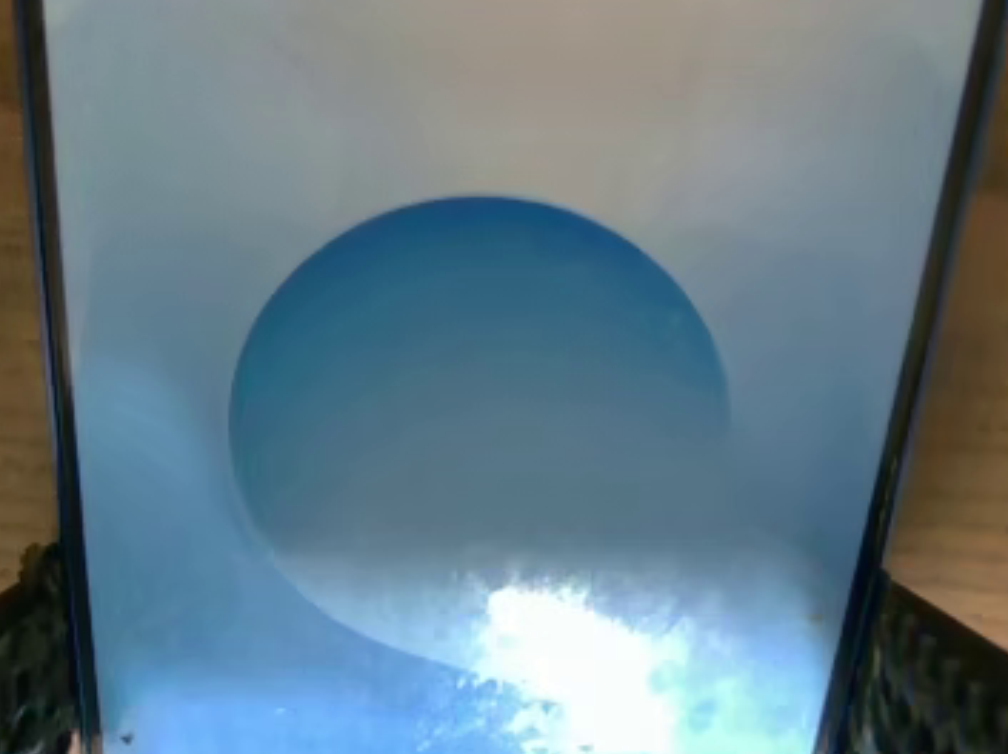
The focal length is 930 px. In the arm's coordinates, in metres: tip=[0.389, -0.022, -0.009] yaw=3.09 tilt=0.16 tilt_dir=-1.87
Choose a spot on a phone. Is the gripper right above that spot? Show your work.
Phone: at (509, 87)
Where the gripper would land: (455, 635)
Error right in the image ≈ 0.004 m
Error up in the image ≈ 0.055 m
Image right, in the arm's axes = (cos(yaw), sin(yaw)) = (cos(3.09), sin(3.09)) = (-0.999, 0.052)
Image up, in the arm's axes = (-sin(yaw), cos(yaw)) = (-0.052, -0.999)
Move = error right × image right + error up × image up = 0.004 × (-0.999, 0.052) + 0.055 × (-0.052, -0.999) = (-0.007, -0.055) m
New position = tip + move = (0.389, -0.022) + (-0.007, -0.055) = (0.382, -0.077) m
Length of the move = √((-0.007)² + (-0.055)²) = 0.055 m
Lined up (within 0.02 m)? 0.055 ≥ 0.02, so no
